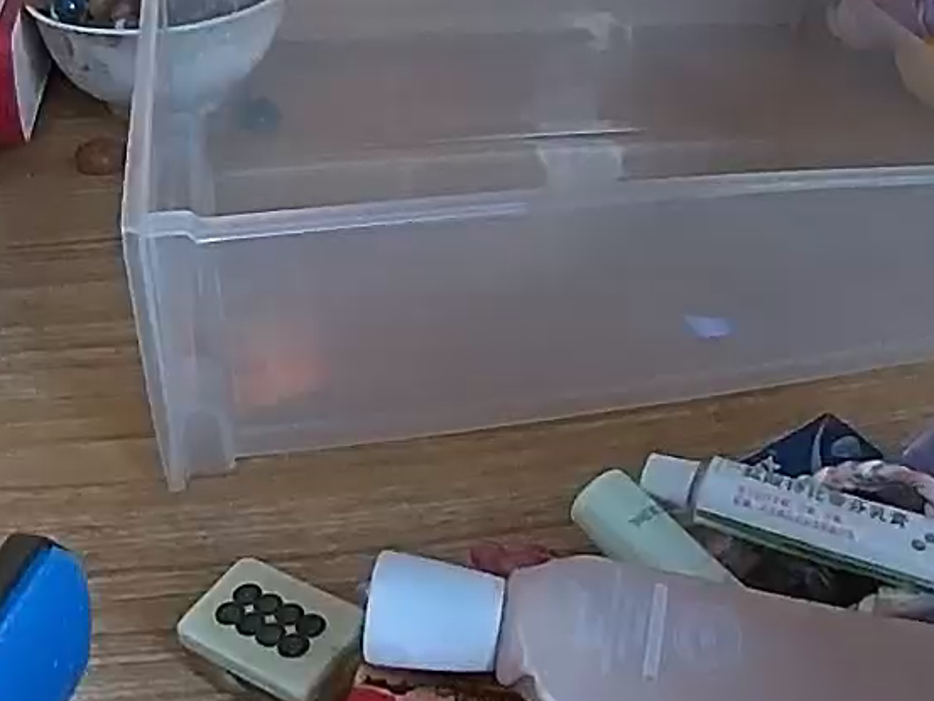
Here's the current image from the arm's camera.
Suppose a fan blew on the translucent plastic bin near x=637, y=191 from the side that faces away from the centre of the picture. Which way would it get pushed, right or left? left
When the translucent plastic bin near x=637, y=191 is dragged toward the photo's centre, which side of it trails, right or left? right
Would a sticker reading 'bigger of the pair' be misplaced if it went on the translucent plastic bin near x=637, y=191 rather than the white cap near x=431, y=610? no
To photograph it on a seamless paper sweep, which of the white cap near x=431, y=610 or the translucent plastic bin near x=637, y=191 would need the longer sheet? the translucent plastic bin
